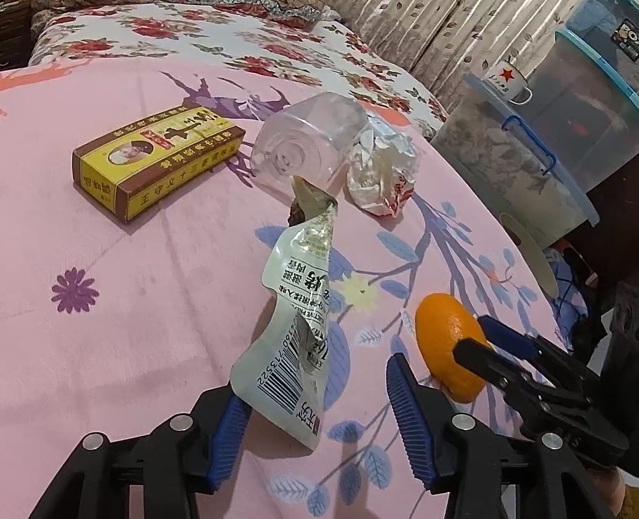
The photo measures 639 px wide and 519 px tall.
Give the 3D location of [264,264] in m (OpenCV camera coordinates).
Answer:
(-0.034, 0.003, 0.190)

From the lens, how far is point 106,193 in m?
0.145

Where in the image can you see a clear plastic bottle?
[307, 142]

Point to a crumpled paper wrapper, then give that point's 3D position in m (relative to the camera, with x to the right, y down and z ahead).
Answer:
(383, 175), at (0.057, -0.076, 0.270)

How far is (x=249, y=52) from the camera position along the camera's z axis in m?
0.695

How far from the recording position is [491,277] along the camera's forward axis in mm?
351

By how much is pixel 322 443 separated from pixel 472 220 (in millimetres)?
401

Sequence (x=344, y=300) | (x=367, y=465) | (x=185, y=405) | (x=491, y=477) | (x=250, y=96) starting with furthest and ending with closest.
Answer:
(x=250, y=96) → (x=344, y=300) → (x=367, y=465) → (x=185, y=405) → (x=491, y=477)

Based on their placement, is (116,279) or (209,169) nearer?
(116,279)

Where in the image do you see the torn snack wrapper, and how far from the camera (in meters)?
(294, 323), 0.117 meters

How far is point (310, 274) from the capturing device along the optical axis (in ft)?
0.433

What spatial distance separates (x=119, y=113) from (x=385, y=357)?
0.298 m

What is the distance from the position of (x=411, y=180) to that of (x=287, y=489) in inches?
10.18

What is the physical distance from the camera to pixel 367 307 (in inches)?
8.31

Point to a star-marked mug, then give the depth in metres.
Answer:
(508, 81), 0.560 metres

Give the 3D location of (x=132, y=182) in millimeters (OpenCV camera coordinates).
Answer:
(-102, -45, 146)

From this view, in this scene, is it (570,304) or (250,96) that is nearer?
(250,96)

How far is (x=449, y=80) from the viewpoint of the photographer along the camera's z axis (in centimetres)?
121.4

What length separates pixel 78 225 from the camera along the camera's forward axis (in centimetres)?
14.0

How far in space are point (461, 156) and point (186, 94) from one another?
0.663 metres

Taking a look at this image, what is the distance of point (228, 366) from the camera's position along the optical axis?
5.55 inches
